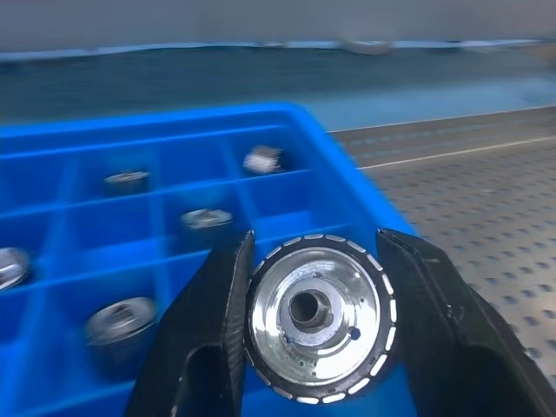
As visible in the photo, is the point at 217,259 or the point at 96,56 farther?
the point at 96,56

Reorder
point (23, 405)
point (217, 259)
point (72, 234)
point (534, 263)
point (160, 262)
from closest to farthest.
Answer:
point (217, 259)
point (23, 405)
point (160, 262)
point (72, 234)
point (534, 263)

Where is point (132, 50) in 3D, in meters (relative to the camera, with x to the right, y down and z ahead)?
(-0.218, -0.239, 0.499)

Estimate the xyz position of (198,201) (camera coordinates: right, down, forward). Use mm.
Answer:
(-52, -6, 218)

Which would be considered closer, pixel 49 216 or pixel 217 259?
pixel 217 259

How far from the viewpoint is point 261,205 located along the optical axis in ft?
0.740

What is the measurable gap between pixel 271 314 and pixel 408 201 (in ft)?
0.756

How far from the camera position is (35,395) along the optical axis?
4.92 inches

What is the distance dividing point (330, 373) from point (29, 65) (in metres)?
0.581

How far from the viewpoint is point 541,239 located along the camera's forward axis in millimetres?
258

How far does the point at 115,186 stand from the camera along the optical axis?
226 millimetres

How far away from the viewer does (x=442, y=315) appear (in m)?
0.064

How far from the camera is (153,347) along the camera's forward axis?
6.2 cm

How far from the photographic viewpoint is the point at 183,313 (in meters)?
0.067

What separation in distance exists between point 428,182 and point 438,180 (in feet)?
0.036

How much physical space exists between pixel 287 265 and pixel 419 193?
0.239m

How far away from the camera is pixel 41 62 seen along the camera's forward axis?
0.468 metres

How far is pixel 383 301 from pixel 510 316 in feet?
0.565

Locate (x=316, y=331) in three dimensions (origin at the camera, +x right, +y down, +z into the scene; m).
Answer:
(0.009, 0.029, 0.083)

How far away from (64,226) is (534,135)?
447 mm

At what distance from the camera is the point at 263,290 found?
0.292ft

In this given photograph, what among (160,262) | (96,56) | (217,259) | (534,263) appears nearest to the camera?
(217,259)

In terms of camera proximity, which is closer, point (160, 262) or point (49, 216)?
point (160, 262)
